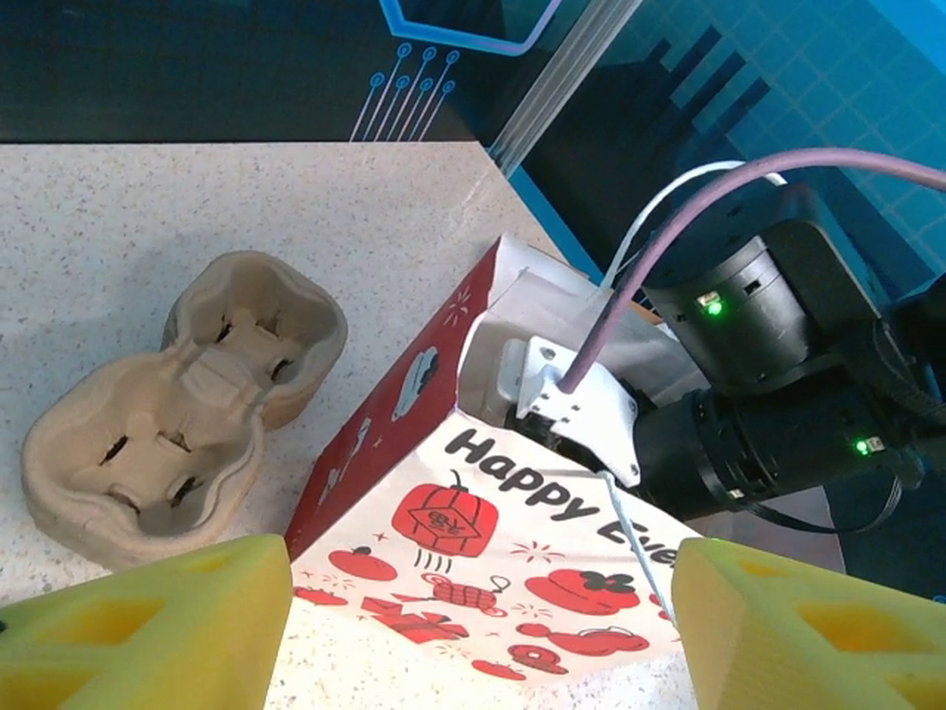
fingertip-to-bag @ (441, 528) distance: 0.180 m
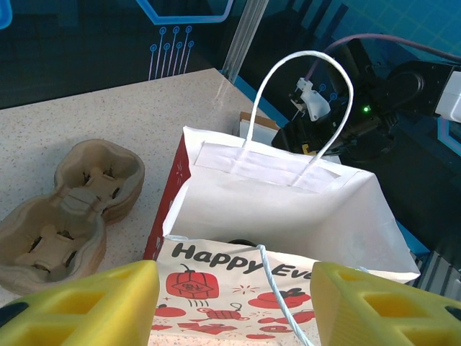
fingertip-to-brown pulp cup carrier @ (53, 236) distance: 0.341 m
